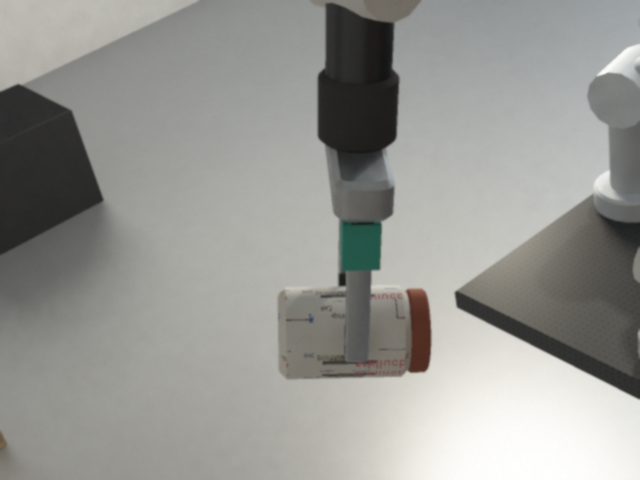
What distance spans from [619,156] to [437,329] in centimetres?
109.7

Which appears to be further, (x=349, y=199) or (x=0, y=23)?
(x=0, y=23)

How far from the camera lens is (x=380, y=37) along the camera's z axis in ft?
2.094

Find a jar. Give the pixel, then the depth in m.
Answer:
(325, 332), 0.735 m

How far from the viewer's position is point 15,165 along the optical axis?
3.009m

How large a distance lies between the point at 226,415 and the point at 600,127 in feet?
4.964

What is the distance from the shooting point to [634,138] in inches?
51.74

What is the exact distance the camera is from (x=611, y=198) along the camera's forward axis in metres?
1.363

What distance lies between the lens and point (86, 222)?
10.331ft

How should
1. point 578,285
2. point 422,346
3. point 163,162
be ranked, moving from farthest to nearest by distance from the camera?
point 163,162
point 578,285
point 422,346

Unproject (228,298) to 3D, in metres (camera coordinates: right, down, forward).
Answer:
(-0.244, 0.156, 2.652)

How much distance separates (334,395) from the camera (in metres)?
2.254

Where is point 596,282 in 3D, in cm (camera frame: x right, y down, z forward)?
(35.4, 5.4, 127.3)

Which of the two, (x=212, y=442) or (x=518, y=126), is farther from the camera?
(x=518, y=126)

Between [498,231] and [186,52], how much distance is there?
2029 millimetres

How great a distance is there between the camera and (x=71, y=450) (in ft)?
7.435

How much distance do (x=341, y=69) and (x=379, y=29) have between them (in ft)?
0.118

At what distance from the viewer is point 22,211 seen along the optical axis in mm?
3072
